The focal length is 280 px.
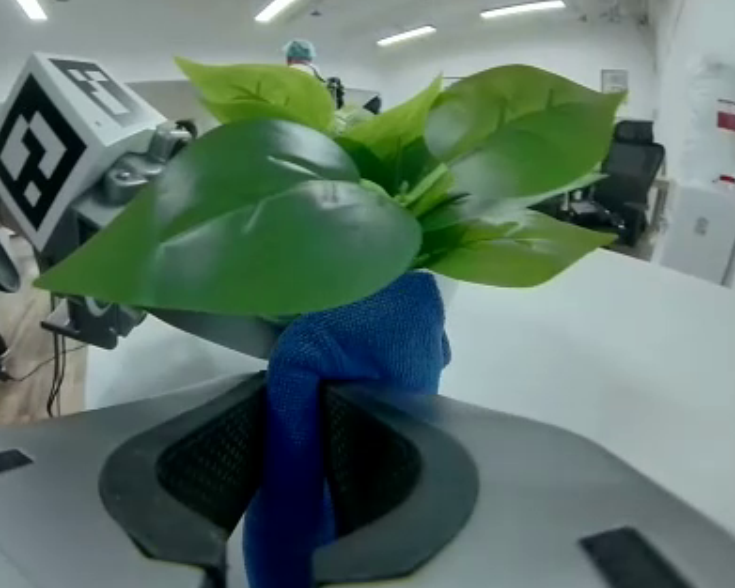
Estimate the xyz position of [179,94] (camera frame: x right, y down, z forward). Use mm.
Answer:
(-3142, -3340, 3401)

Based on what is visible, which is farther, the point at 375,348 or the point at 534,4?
the point at 534,4

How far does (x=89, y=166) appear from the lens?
7.9 cm

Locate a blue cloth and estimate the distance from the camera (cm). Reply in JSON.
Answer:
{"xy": [307, 395], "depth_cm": 10.3}

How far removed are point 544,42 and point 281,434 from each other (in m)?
5.90

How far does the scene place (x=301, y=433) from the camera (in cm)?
10.6

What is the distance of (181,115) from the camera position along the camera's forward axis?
12.273 feet

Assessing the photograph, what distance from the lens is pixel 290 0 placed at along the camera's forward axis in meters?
2.22

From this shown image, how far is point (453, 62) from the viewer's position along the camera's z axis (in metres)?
4.14

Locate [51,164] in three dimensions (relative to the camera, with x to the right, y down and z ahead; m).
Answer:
(-0.140, -0.051, 0.070)

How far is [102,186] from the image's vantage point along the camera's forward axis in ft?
0.33

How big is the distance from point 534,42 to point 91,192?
5.90 m

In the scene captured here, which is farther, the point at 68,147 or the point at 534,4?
the point at 534,4

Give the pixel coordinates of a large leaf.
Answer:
(254, 218)

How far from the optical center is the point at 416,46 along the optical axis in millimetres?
4247

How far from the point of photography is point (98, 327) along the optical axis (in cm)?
15.1

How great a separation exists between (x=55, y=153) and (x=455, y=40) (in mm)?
6089

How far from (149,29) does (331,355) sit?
5555mm
